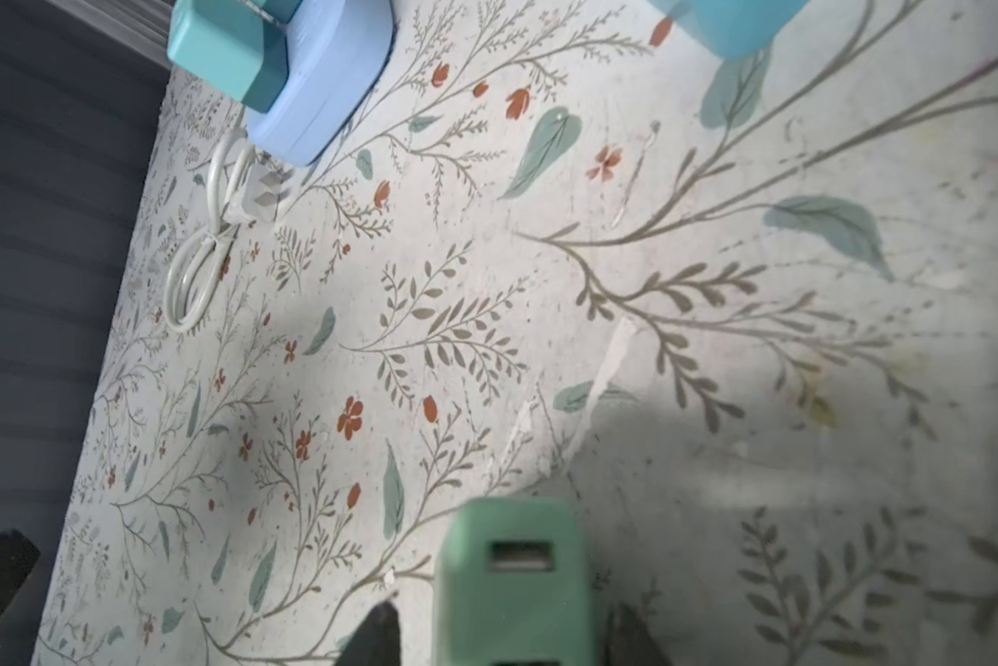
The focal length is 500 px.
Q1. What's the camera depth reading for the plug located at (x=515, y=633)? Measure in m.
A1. 0.081 m

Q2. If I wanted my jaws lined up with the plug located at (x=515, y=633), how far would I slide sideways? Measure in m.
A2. right: 0.003 m

